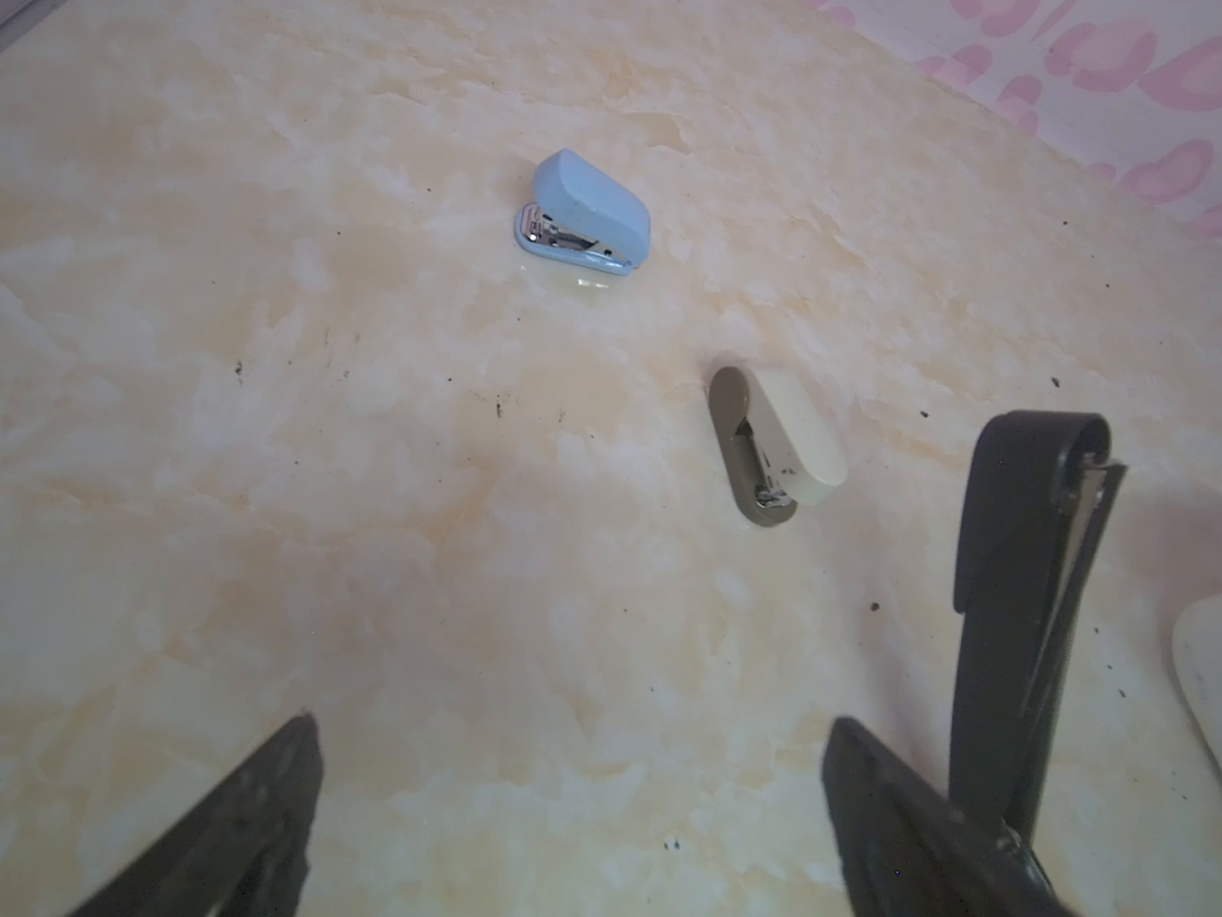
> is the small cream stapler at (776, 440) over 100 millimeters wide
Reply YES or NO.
NO.
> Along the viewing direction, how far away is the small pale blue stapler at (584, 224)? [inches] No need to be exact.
Somewhere near 10 inches.
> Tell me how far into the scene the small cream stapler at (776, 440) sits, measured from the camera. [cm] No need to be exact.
22 centimeters.
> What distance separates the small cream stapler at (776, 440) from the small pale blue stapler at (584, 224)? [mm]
It's about 119 millimeters.
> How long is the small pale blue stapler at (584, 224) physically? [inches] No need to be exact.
About 2 inches, I think.
